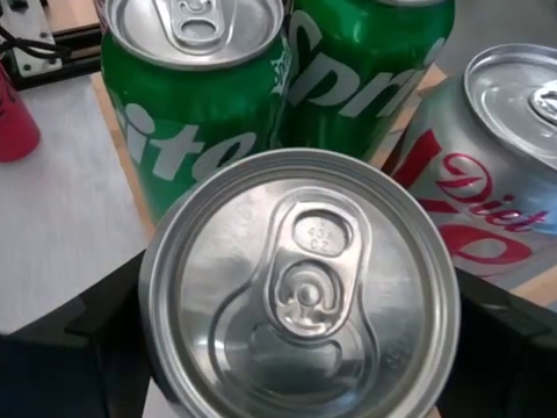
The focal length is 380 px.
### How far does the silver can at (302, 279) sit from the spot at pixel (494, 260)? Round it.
0.08 m

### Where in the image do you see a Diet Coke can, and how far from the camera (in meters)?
(512, 151), 0.10 m

